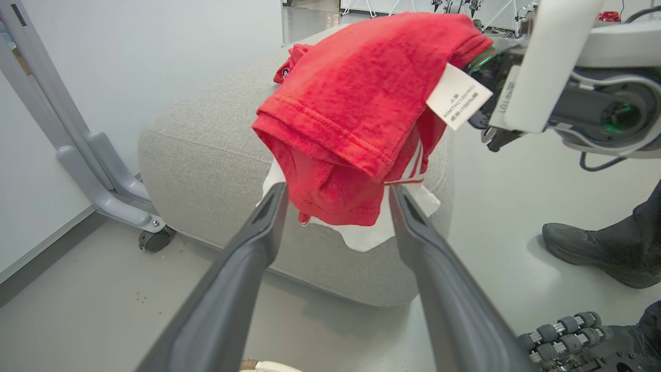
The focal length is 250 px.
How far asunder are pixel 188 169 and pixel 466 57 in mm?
395

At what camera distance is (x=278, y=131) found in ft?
0.466

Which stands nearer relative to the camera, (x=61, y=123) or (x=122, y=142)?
(x=61, y=123)

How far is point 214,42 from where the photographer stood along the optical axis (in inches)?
33.17

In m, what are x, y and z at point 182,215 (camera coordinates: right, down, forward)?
(-0.274, 0.070, 0.460)

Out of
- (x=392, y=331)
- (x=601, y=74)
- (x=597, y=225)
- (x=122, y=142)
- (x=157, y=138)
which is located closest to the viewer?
(x=601, y=74)

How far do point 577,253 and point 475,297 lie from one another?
0.822m

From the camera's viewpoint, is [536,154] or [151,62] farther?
[536,154]

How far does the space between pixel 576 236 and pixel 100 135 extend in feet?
3.933

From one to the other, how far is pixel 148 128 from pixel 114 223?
0.395 meters

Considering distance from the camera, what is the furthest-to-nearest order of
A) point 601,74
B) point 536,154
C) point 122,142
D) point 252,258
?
point 536,154 > point 122,142 > point 601,74 > point 252,258

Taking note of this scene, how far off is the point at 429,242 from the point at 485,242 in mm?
736

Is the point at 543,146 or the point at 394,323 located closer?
the point at 394,323

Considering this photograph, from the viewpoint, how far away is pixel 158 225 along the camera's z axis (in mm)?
585

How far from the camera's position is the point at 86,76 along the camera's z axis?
1.708 ft

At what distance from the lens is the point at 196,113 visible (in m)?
0.419

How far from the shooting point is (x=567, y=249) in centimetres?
62.0

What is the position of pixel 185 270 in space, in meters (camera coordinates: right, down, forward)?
(-0.332, 0.211, 0.565)

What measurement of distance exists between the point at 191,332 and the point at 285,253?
1.206 ft

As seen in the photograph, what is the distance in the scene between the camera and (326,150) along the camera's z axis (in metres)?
0.140

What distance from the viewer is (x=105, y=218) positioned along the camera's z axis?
2.149ft

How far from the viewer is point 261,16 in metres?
1.043

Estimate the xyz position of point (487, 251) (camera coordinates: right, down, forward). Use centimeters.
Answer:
(41.3, 19.5, 65.8)
